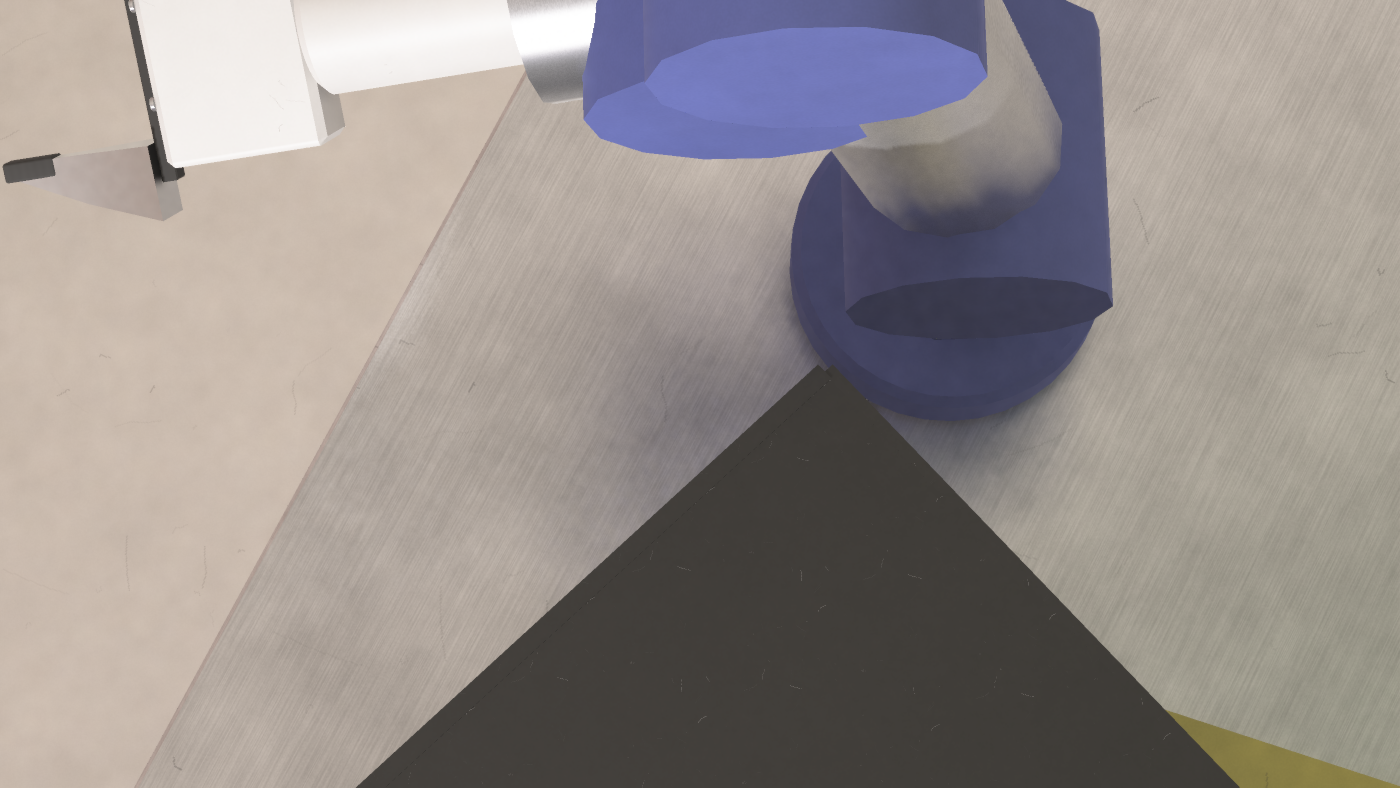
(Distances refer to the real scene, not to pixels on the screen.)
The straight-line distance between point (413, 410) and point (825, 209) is 0.2 m.
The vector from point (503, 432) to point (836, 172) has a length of 0.2 m.
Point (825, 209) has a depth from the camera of 1.5 m.
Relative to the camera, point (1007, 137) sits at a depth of 1.2 m.
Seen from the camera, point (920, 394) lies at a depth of 1.5 m.
